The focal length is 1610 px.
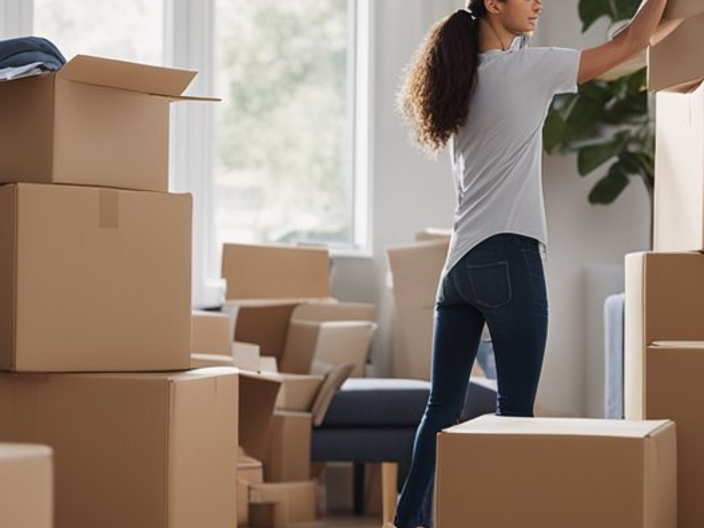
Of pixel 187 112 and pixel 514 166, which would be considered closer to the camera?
pixel 514 166

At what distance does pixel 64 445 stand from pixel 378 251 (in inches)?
123

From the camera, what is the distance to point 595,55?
3.41m

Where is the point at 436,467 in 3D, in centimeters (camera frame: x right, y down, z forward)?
(17, 42, 331)

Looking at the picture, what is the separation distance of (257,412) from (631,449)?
1215mm

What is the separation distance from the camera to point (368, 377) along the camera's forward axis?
19.1 ft

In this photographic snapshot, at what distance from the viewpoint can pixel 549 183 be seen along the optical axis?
20.7 ft

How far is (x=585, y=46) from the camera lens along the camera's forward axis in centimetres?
640

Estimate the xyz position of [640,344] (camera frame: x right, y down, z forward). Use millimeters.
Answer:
(632, 176, 3513)

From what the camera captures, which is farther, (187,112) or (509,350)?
(187,112)

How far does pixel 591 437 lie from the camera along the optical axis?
9.68 feet

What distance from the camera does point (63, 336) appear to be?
10.3ft

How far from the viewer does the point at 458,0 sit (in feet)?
20.3

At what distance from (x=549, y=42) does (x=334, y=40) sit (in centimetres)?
87

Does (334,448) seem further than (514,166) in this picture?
Yes

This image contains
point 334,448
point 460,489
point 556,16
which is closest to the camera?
point 460,489

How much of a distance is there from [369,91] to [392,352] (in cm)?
103

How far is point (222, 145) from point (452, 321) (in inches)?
120

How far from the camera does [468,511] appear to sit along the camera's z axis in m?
3.02

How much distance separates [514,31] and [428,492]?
1.05 meters

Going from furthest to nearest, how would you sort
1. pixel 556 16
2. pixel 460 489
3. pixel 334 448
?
pixel 556 16, pixel 334 448, pixel 460 489

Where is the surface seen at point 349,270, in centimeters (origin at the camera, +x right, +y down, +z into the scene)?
(-1, 3, 624)

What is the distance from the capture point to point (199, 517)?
326 centimetres
